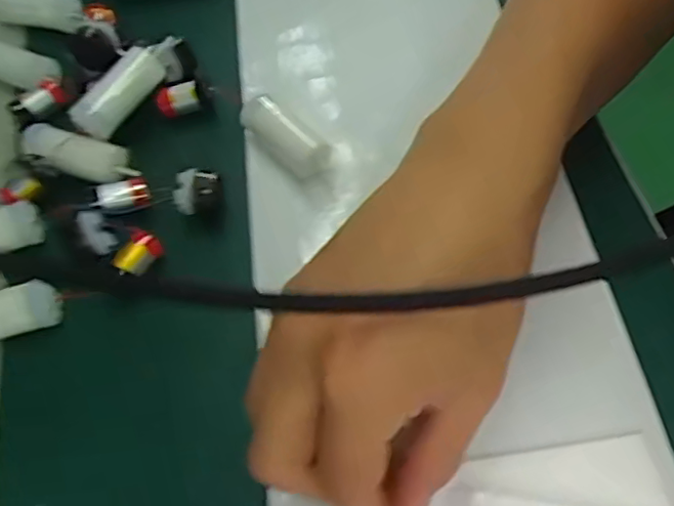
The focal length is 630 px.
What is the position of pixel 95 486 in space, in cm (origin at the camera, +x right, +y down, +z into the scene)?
(-8.8, 8.5, 23.2)

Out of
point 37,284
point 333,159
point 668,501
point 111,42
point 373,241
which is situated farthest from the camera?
point 111,42

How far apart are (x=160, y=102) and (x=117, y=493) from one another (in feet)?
0.639

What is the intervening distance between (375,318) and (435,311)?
1.6 cm

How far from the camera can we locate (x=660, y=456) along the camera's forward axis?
0.233 meters

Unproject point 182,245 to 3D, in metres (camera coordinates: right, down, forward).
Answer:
(-0.074, -0.004, 0.303)

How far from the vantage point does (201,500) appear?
0.228m

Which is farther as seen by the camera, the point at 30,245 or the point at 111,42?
the point at 111,42

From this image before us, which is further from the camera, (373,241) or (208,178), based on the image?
(208,178)

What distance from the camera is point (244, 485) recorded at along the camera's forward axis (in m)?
0.227

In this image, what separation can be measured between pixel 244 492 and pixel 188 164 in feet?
0.578

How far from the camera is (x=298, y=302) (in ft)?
0.554

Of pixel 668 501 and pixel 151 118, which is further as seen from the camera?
pixel 151 118

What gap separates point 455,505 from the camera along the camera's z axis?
228 millimetres

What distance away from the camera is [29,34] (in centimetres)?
39.5

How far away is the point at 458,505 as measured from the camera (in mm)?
227

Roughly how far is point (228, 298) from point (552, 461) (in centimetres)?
14.5

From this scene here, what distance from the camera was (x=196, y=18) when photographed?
0.415 metres

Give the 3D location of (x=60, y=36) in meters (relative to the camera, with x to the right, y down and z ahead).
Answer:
(-0.168, -0.132, 0.387)

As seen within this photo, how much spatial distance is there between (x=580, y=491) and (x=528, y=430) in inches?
1.06

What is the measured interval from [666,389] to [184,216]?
0.219 m

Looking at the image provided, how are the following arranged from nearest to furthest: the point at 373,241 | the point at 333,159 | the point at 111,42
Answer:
the point at 373,241 → the point at 333,159 → the point at 111,42

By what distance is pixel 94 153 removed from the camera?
0.313 m
